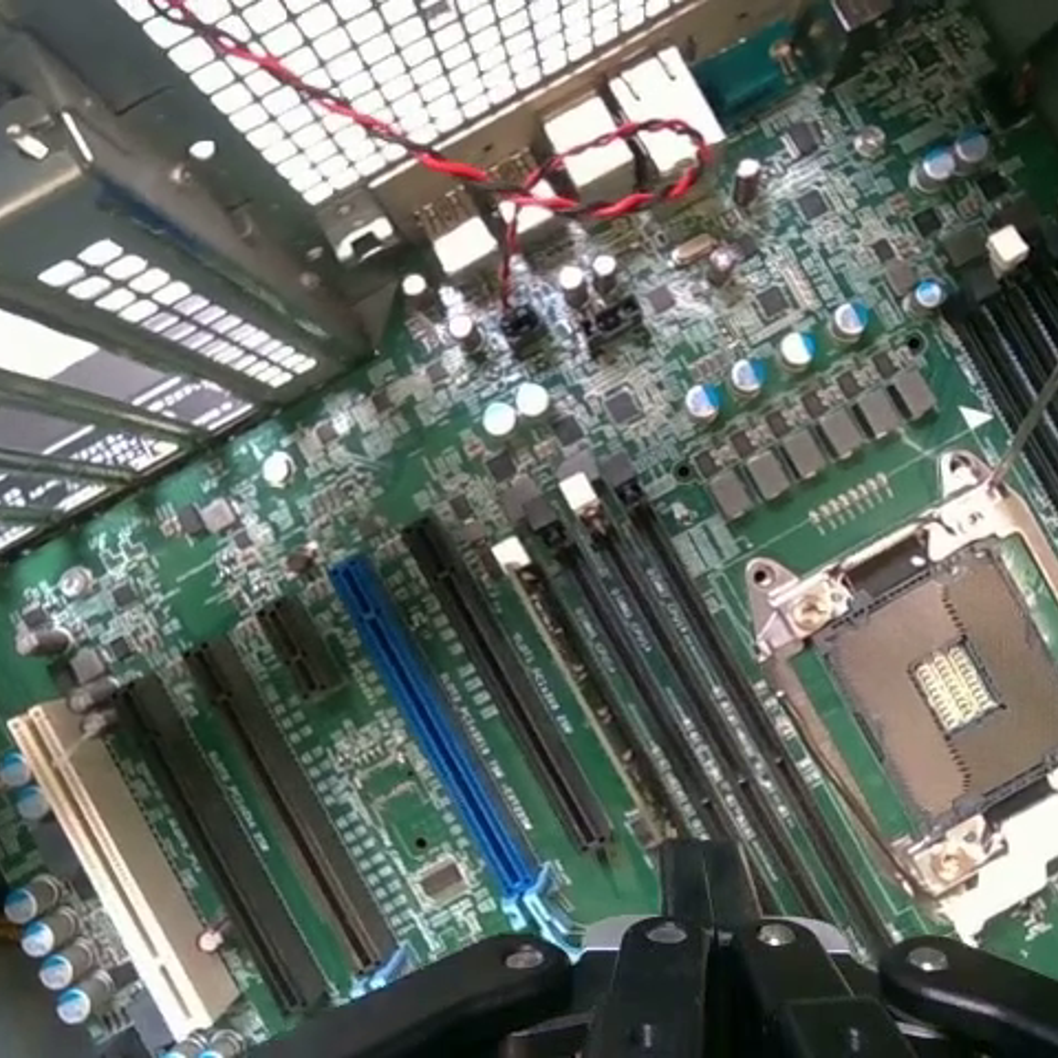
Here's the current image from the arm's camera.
How wide must the gripper open to fit around the bare CPU socket (centimeters)? Digits only. -> 4.9
camera to the bare CPU socket distance pls
Measure in centimeters. Digits only. -> 21.6
